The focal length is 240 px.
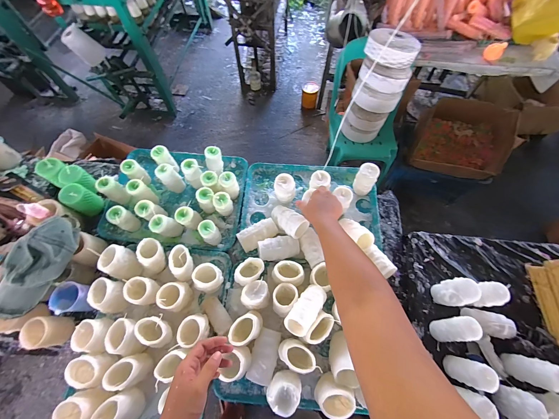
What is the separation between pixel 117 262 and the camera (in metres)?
0.64

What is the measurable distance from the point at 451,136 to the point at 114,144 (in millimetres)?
1990

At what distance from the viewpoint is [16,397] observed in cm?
111.0

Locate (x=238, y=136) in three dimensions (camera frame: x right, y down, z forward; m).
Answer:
(-0.300, -0.544, 1.789)

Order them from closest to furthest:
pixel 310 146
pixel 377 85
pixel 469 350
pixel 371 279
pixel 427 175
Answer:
pixel 371 279
pixel 469 350
pixel 377 85
pixel 427 175
pixel 310 146

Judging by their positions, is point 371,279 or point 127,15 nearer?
point 371,279

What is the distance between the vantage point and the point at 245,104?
1.94 meters

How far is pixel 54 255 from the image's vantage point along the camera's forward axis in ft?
1.98

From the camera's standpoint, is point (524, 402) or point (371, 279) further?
point (524, 402)

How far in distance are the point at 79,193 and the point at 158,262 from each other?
316mm

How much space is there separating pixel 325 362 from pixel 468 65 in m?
1.39

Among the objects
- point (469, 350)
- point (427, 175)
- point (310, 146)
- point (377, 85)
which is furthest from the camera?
point (310, 146)

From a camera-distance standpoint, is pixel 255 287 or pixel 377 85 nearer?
pixel 255 287

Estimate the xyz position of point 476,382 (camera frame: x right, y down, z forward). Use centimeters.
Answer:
(39.6, 34.9, 48.6)

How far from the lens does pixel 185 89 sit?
6.647 ft

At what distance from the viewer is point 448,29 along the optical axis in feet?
3.87

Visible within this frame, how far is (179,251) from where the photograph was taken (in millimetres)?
658

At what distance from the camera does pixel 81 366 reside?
56.5 cm

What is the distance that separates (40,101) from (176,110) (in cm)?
112.1

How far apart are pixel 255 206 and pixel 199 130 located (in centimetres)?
128.1

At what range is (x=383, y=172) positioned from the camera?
1.35 metres

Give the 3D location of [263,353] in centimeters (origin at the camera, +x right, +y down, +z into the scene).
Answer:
(-3.9, 34.7, 58.2)

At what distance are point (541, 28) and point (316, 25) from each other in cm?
178.7
